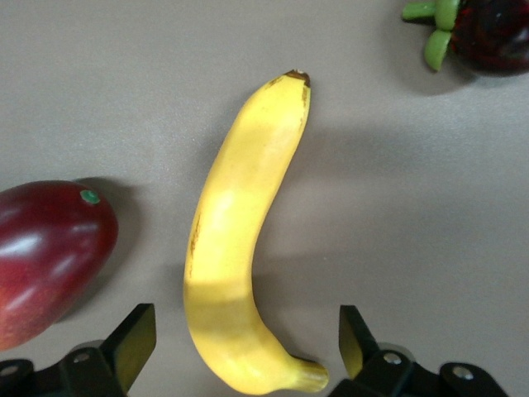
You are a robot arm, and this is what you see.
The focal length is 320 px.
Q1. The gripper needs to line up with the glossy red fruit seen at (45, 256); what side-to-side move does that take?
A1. 9.3 centimeters left

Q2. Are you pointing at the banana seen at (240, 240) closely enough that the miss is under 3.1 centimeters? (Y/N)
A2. N

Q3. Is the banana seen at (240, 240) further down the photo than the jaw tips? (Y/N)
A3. N

